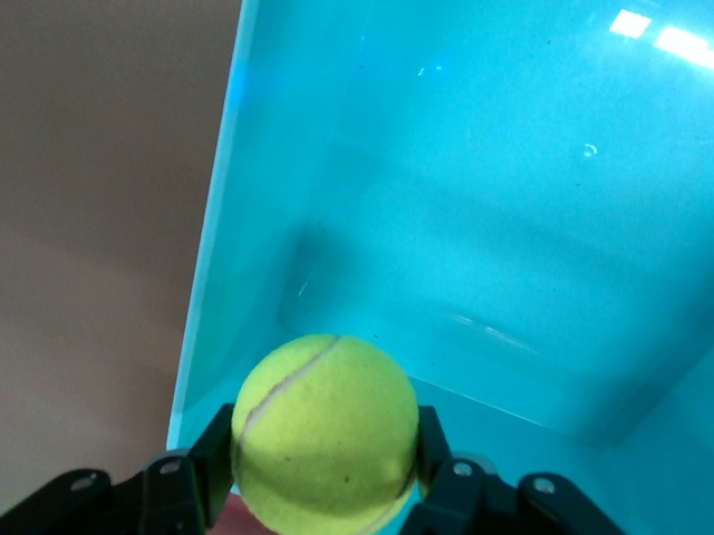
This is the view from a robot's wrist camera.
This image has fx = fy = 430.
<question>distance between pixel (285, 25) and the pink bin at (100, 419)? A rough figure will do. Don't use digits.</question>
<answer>pink bin not found</answer>
<question>depth of pixel (100, 388) relative to pixel (170, 95), how much more
A rough figure will do. Don't use digits.</question>
<answer>eleven centimetres</answer>
